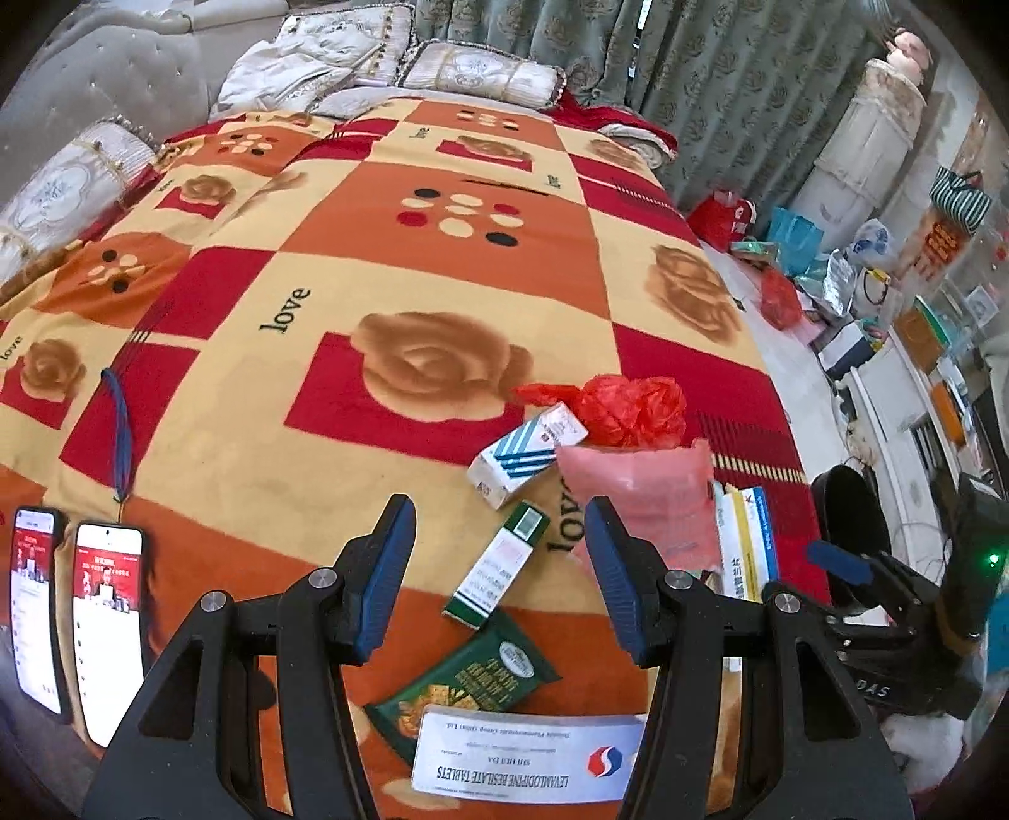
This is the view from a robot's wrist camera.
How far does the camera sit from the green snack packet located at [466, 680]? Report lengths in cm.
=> Around 15.8 cm.
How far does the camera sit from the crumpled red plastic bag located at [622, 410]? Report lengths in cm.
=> Around 23.4 cm.
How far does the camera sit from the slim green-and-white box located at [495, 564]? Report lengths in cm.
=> Around 18.6 cm.
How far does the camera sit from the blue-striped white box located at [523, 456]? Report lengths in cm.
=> Around 21.6 cm.
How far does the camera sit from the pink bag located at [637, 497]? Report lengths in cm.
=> Around 17.3 cm.
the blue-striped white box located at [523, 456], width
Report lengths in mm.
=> Around 28 mm.
